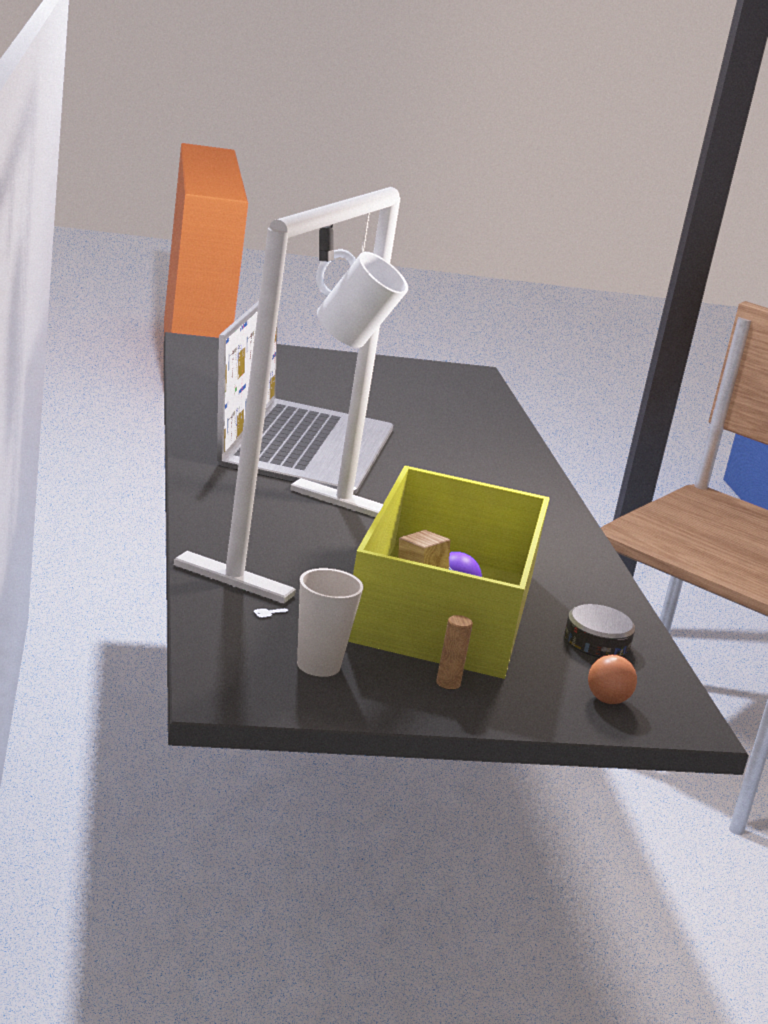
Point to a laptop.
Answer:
(287, 423)

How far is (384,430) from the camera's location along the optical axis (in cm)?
240.0

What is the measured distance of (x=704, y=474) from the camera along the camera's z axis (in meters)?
2.948

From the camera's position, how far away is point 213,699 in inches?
61.99

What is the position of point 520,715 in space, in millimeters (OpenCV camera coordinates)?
(155, 231, 1645)

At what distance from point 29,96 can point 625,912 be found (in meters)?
1.568

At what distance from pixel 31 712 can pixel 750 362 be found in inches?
60.31

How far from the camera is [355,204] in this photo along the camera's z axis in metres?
1.821

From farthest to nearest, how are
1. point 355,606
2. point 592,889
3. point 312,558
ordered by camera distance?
point 592,889 > point 312,558 > point 355,606

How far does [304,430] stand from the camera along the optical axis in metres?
2.339

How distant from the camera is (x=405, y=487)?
197.3cm

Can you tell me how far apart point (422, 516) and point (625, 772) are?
3.398ft

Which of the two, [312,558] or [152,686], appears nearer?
[312,558]

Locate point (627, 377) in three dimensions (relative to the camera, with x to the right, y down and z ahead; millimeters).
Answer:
(882, -487, 5241)

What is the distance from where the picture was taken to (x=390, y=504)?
1858mm

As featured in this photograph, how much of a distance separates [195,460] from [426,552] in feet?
1.942

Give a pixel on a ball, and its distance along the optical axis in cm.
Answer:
(612,679), 166.9 cm

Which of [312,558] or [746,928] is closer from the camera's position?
[312,558]

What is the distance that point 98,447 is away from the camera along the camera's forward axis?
152.42 inches
